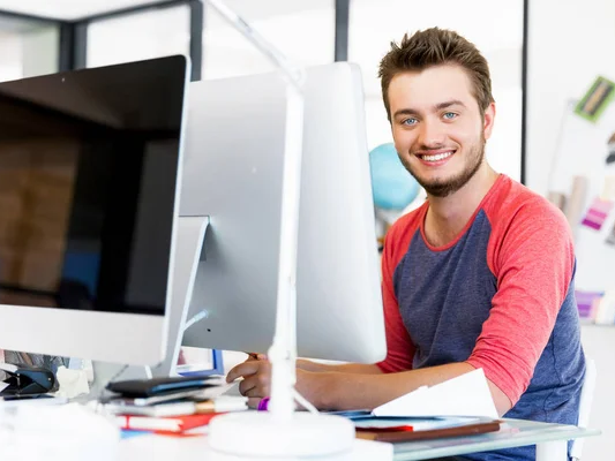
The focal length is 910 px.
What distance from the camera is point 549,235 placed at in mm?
1565

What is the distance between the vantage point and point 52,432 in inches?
35.4

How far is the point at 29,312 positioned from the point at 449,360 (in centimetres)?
82

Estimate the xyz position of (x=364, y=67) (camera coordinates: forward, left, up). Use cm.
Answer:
(480, -30, 86)

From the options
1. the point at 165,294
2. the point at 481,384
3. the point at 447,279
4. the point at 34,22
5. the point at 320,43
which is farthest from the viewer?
the point at 34,22

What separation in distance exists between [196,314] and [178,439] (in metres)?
0.36

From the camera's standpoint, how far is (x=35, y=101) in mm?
1304

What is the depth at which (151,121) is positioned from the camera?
112 centimetres

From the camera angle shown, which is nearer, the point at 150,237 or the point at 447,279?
the point at 150,237

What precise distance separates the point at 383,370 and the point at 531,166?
2386 mm

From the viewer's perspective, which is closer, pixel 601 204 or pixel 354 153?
pixel 354 153

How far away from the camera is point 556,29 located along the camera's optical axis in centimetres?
405

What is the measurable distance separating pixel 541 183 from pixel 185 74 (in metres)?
3.13

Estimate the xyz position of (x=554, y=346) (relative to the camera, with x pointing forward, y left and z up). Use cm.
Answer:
(165, -45, -21)

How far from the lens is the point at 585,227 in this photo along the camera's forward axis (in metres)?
3.77

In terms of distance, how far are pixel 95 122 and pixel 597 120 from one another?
3.03m

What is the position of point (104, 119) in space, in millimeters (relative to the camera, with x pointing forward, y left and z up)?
(1185, 263, 144)

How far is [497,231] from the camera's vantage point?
5.52 feet

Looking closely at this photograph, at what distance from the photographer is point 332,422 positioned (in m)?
0.95

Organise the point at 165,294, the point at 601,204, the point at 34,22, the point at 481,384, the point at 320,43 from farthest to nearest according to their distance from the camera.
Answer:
the point at 34,22 → the point at 320,43 → the point at 601,204 → the point at 481,384 → the point at 165,294

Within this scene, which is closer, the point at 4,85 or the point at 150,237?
the point at 150,237

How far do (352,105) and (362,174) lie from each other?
9cm

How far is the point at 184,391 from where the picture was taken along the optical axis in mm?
1145
